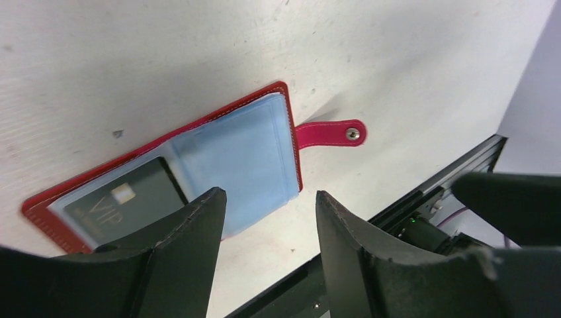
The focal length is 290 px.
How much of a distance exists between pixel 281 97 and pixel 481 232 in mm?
613

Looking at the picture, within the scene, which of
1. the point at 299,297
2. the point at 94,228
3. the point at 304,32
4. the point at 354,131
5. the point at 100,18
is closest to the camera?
the point at 100,18

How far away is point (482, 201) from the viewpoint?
14.1 cm

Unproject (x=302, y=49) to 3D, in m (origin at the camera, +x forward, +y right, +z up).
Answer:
(0.189, 0.016, 0.075)

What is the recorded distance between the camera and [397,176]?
0.365 meters

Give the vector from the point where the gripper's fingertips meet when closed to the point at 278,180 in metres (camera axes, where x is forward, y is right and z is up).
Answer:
(0.072, 0.005, 0.003)

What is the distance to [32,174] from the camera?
13.3cm

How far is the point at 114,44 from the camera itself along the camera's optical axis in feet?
0.419

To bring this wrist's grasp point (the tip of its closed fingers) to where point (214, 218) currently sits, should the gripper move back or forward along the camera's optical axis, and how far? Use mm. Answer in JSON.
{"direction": "back", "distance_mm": 21}

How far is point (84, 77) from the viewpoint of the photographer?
0.127 meters

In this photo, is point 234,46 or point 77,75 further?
point 234,46

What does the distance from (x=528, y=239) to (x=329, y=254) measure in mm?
111

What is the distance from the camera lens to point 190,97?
0.161 m

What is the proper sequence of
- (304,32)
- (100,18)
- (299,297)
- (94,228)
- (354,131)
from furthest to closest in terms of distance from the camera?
(299,297) > (354,131) > (304,32) > (94,228) > (100,18)

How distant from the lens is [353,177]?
0.998ft

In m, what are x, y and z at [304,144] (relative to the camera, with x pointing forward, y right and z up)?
(0.229, 0.021, 0.015)

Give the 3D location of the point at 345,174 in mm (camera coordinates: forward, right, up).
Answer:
(292, 68, -12)

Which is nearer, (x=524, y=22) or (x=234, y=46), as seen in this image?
(x=234, y=46)

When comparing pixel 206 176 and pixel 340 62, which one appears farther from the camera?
pixel 340 62

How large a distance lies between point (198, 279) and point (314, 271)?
0.913 ft

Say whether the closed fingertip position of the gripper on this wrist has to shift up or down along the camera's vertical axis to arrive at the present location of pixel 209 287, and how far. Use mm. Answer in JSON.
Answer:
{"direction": "down", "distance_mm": 37}

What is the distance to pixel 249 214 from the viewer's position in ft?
0.733

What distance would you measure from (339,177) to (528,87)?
0.452m

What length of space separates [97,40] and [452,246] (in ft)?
1.472

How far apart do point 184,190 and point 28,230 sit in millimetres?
79

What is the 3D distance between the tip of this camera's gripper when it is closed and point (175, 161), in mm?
62

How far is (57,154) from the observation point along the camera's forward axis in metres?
0.136
